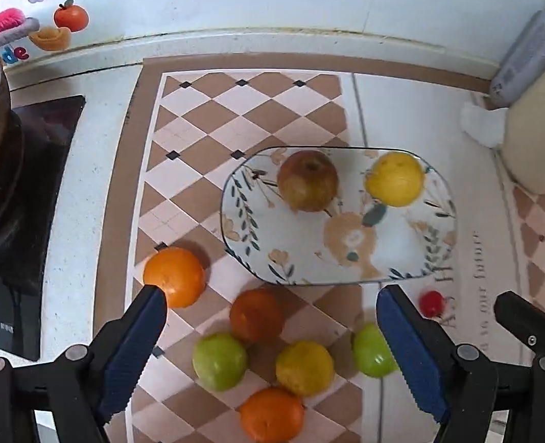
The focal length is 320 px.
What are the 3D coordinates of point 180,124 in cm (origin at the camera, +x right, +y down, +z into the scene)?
(-12.5, -13.0, 39.7)

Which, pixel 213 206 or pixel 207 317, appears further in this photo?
pixel 213 206

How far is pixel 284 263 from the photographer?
0.335m

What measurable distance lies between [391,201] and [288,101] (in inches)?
7.80

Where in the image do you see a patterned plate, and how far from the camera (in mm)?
(396, 259), 339 mm

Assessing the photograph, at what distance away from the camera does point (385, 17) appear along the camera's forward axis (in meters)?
0.367

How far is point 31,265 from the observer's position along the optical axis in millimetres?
329

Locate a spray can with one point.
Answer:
(534,54)

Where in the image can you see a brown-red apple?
(307, 181)

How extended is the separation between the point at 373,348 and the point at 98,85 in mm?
533

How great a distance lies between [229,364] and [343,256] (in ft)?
0.552

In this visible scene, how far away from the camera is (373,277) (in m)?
0.320

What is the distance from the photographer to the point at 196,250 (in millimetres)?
349

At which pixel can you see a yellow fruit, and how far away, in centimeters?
(396, 180), 31.4 centimeters

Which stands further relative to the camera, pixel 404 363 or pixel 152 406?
pixel 152 406

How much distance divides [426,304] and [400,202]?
0.121 m

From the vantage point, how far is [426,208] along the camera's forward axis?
35.9 centimetres

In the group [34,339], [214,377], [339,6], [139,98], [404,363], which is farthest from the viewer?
[139,98]

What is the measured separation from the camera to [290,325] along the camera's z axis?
0.328 m

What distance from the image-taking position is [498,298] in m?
0.136

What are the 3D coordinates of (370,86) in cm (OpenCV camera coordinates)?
(14.8, -20.2, 42.5)

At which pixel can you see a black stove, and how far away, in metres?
(33, 182), 0.362 metres
